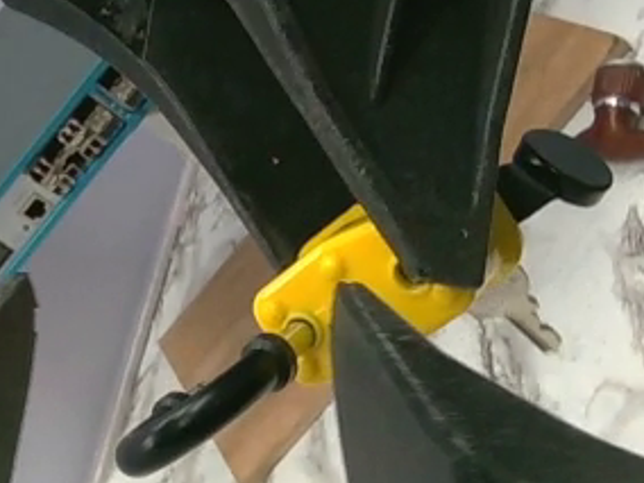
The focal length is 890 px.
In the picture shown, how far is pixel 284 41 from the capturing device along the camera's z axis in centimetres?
15.4

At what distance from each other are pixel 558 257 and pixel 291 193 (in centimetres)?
43.7

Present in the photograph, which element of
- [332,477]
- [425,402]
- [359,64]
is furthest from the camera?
[332,477]

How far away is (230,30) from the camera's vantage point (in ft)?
0.716

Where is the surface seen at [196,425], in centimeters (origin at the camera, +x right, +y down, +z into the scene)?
(-2.1, 3.1, 15.0)

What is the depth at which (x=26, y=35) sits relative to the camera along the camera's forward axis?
0.616m

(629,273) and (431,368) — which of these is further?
(629,273)

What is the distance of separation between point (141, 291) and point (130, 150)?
0.538ft

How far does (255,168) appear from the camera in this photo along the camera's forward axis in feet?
0.701

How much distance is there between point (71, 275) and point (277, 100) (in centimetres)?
71.1

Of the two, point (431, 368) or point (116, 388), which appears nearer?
point (431, 368)

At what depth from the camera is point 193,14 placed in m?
0.216

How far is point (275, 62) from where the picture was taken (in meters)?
0.160

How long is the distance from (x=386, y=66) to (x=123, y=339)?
79.7 centimetres

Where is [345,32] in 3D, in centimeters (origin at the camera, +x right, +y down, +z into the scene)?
(0.4, -3.8, 15.9)

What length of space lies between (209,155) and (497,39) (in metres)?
0.077

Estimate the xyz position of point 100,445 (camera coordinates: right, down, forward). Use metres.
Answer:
(-0.216, 0.198, 0.854)

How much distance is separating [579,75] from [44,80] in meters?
0.391

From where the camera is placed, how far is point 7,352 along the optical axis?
0.130 metres

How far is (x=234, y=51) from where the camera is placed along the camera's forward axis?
0.218 metres

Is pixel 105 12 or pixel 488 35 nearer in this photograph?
pixel 488 35

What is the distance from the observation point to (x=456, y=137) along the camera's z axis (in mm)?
163

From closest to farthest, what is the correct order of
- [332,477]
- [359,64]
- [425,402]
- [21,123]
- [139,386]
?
1. [425,402]
2. [359,64]
3. [21,123]
4. [332,477]
5. [139,386]
